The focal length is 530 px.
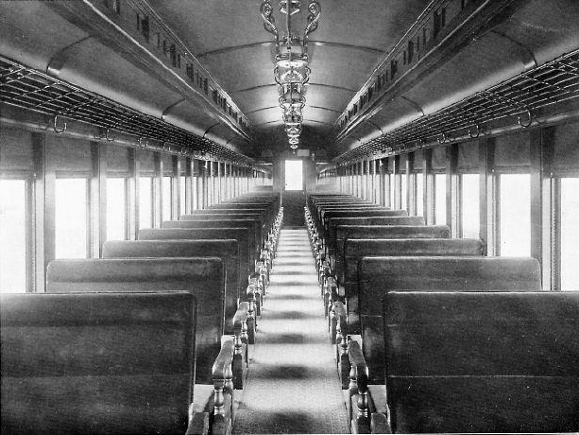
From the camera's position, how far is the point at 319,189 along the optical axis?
33094 mm

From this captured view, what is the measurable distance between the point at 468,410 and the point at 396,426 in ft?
1.17

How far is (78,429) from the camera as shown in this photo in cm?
244

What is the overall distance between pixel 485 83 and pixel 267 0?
302 centimetres

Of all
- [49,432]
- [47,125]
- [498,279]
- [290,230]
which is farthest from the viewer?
[290,230]

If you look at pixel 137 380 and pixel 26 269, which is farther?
pixel 26 269

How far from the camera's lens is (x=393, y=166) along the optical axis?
13.2 meters

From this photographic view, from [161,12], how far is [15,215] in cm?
256

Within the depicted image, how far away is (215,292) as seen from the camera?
3744 mm

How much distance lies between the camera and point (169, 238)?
6.36 meters

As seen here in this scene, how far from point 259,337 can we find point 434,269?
313 centimetres

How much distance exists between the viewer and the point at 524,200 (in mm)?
5746

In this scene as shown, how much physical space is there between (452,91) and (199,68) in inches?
146

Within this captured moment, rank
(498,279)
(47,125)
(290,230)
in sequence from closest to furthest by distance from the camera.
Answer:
(498,279)
(47,125)
(290,230)

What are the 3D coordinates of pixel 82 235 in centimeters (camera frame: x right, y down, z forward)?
(-241, 21, 616)

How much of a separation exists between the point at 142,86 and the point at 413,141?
502 centimetres

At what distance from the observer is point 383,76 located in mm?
8141

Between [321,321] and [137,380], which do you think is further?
[321,321]

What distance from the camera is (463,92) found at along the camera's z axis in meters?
6.76

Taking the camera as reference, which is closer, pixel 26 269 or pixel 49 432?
pixel 49 432

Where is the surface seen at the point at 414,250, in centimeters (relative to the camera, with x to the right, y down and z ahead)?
(120, 31, 510)

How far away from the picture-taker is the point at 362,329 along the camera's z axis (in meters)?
3.74

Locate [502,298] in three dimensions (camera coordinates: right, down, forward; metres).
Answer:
(1.08, 0.41, 2.68)
